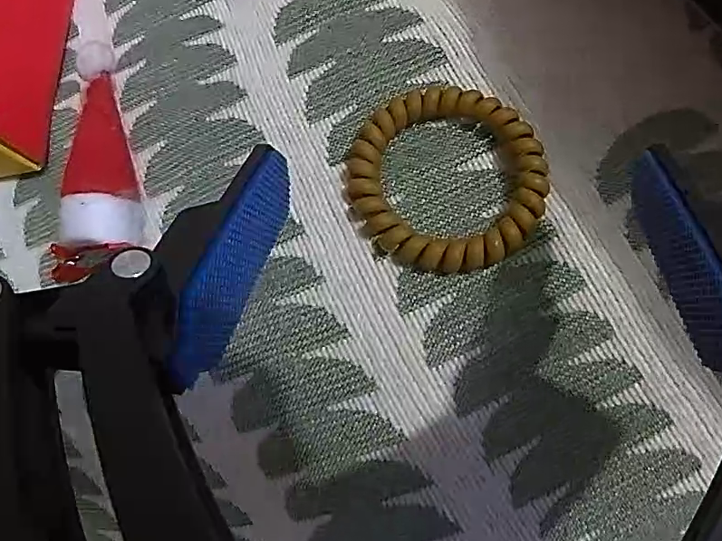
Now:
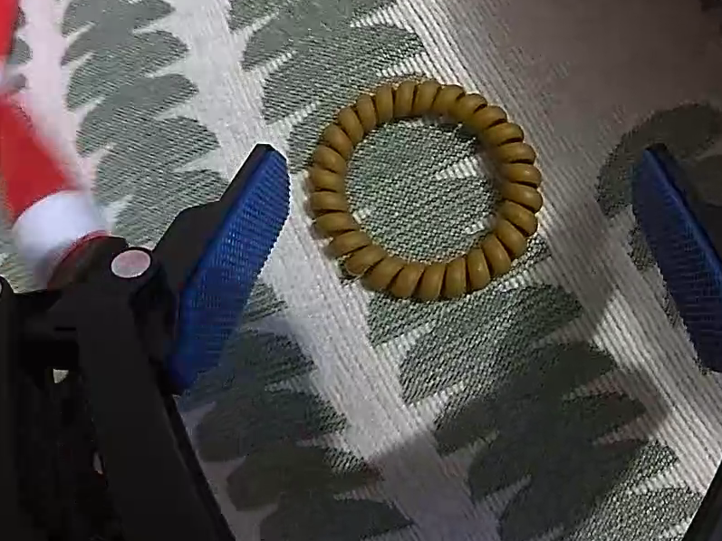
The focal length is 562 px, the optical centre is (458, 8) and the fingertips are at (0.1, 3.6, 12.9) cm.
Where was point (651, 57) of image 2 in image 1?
[645, 69]
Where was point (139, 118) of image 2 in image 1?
[191, 119]
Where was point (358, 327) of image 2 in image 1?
[388, 297]
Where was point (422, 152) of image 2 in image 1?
[445, 147]
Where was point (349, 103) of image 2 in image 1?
[382, 106]
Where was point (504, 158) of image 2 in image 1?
[517, 151]
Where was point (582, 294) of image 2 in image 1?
[584, 270]
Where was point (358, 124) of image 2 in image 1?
[391, 123]
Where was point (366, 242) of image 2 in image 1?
[397, 222]
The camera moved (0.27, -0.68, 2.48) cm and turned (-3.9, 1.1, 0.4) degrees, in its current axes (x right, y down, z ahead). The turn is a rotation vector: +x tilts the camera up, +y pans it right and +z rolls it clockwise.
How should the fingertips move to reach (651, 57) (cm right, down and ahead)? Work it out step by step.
Match in image 1: (645, 69)
Lens distortion: small
Without the rotation = (645, 69) rotated by (3.9, -1.1, -0.4) degrees = (632, 29)
Disparity in y = 29 - 57 = -28 px
Pixels from centre = 29 - 8 = 21 px
Depth = (focal length * move down - pixels from centre * move ahead) / disparity = (562 * (-0.68) - 21 * 2.48) / (-28) = (-382.16 - 52.08) / (-28) = -434.24 / (-28) = 15.5 cm
Right of the camera: about 5.6 cm
Down from the camera: about 1.4 cm
From the fingertips = (right, down, depth) - fingertips = (5.6, 1.4, 15.5) - (0.1, 3.6, 12.9) = (5.5, -2.2, 2.6) cm
Would the fingertips close on that exact spot? no
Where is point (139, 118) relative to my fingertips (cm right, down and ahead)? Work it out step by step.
Match in image 1: (191, 119)
Lens distortion: too large to triangulate
Estimated depth: about 14.7 cm
Right of the camera: about -9.5 cm
Down from the camera: about 3.3 cm
From the fingertips = (right, down, depth) - fingertips = (-9.5, 3.3, 14.7) - (0.1, 3.6, 12.9) = (-9.6, -0.3, 1.8) cm
Would the fingertips close on that exact spot? no
